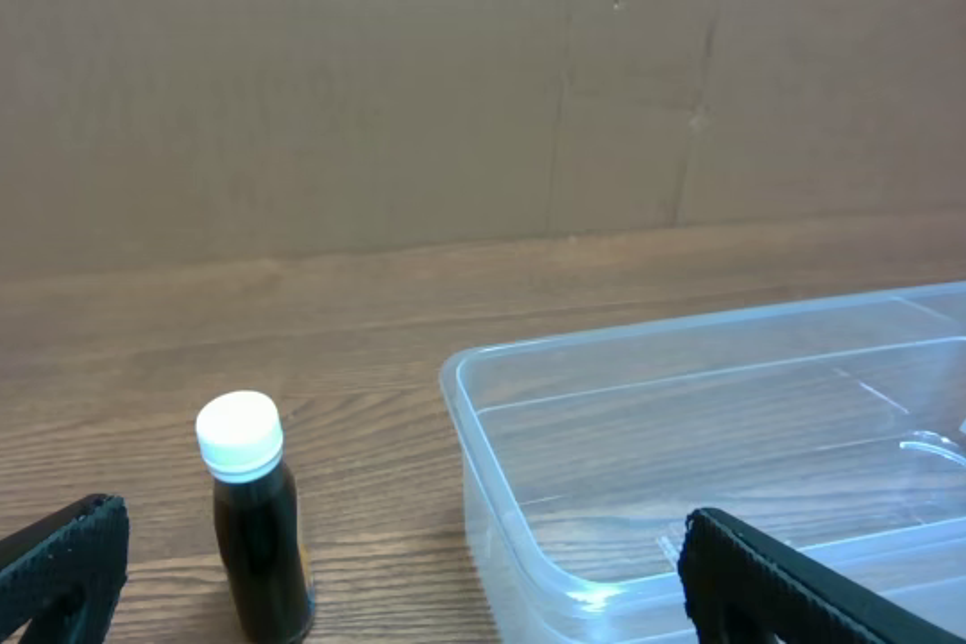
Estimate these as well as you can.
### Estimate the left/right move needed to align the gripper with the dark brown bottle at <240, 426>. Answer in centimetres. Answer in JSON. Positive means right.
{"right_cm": -5.8}

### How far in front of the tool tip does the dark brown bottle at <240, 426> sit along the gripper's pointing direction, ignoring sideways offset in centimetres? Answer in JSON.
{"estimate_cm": 9.9}

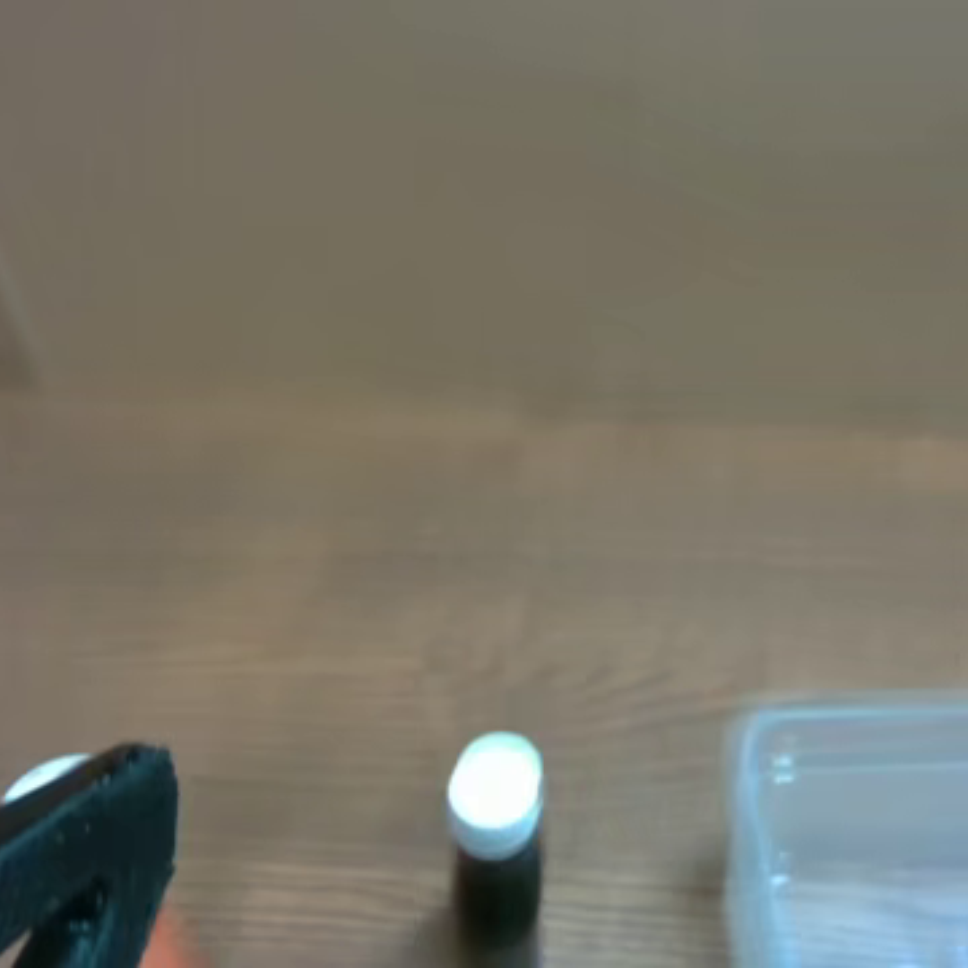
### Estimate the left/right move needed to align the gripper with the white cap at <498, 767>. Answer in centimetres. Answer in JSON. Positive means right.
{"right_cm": -3.1}

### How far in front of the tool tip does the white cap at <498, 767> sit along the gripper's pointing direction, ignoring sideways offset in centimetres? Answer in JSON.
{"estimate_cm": 15.2}

